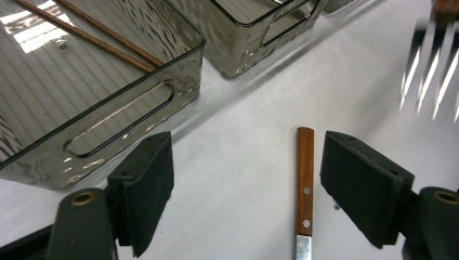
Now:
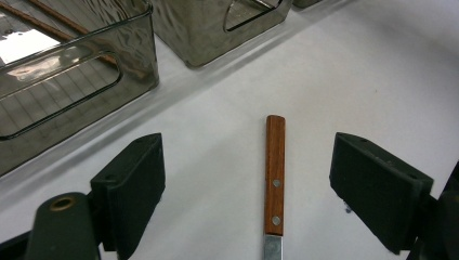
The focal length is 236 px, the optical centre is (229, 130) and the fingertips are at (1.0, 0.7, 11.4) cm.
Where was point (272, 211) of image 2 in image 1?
[303, 216]
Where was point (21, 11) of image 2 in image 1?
[70, 24]
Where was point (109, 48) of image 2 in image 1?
[168, 78]
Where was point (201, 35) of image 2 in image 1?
[241, 54]
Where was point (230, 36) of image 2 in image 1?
[265, 50]
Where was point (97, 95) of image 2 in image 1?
[153, 115]
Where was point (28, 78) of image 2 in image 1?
[107, 112]
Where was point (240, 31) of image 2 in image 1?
[274, 44]
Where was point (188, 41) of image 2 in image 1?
[228, 58]
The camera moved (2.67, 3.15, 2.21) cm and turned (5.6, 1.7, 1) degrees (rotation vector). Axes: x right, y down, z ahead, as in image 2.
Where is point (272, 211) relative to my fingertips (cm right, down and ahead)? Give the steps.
Match in image 1: (303, 216)
Lens distortion: small
Without the rotation = (303, 216) rotated by (-5.6, -1.7, -1) degrees = (300, 241)
Parallax in y = 241 - 211 = 30 px
Pixels from centre = 241 - 130 = 111 px
Depth = (focal length * move down - pixels from centre * move ahead) / parallax = (236 * 3.15 - 111 * 2.21) / 30 = (743.4 - 245.31) / 30 = 498.09 / 30 = 16.6 cm
Right of the camera = (x - centre x) * depth / focal length = (272 - 229) * 16.6 / 236 = 3.0 cm
Down from the camera = (y - centre y) * depth / focal length = (211 - 130) * 16.6 / 236 = 5.7 cm
From the fingertips = (right, down, depth) - fingertips = (3.0, 5.7, 16.6) - (1.0, 0.7, 11.4) = (2.0, 5.0, 5.2) cm
Would the fingertips close on that exact spot? no
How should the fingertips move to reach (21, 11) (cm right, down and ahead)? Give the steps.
Match in image 1: (70, 24)
Lens distortion: small
Without the rotation = (70, 24) rotated by (-5.6, -1.7, -1) degrees = (64, 52)
Parallax in x = 64 - 21 = 43 px
Pixels from centre = 64 - 229 = -165 px
Depth = (focal length * move right - pixels from centre * move ahead) / parallax = (236 * 2.67 - (-165) * 2.21) / 43 = (630.12 - (-364.65)) / 43 = 994.77 / 43 = 23.1 cm
Right of the camera ≈ -20.6 cm
Down from the camera ≈ -11.7 cm
From the fingertips = (right, down, depth) - fingertips = (-20.6, -11.7, 23.1) - (1.0, 0.7, 11.4) = (-21.6, -12.4, 11.7) cm
Would the fingertips close on that exact spot? no
